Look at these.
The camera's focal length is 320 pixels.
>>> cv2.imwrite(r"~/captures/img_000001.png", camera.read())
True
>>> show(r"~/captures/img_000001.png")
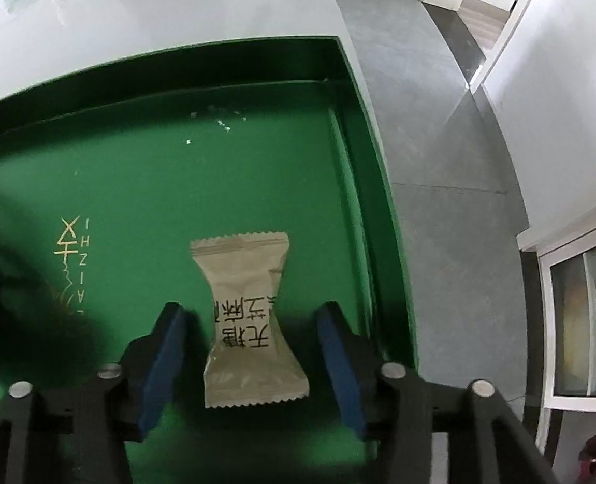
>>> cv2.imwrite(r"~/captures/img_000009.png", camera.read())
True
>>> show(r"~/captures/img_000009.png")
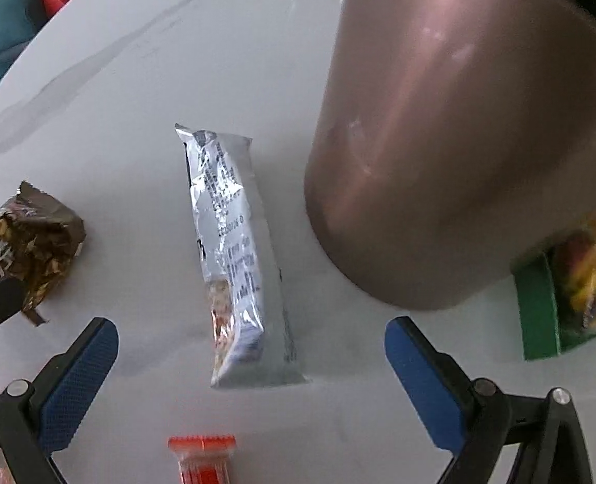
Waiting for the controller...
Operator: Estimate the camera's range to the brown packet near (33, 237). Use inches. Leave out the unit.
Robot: 5.2
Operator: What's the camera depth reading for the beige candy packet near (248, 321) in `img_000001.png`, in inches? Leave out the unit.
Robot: 4.2
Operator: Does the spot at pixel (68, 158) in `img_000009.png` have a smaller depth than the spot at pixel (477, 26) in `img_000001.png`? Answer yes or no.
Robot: Yes
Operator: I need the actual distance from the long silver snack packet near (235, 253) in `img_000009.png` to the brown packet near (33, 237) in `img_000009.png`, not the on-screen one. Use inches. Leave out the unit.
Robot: 4.6
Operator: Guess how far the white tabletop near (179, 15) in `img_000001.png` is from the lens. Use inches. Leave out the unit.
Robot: 7.4
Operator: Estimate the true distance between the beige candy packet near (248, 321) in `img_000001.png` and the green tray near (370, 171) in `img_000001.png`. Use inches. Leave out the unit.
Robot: 3.0
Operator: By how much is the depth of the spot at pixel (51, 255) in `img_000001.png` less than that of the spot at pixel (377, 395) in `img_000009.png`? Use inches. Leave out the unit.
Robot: 1.1
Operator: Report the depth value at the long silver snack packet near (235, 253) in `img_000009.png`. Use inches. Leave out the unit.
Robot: 5.8
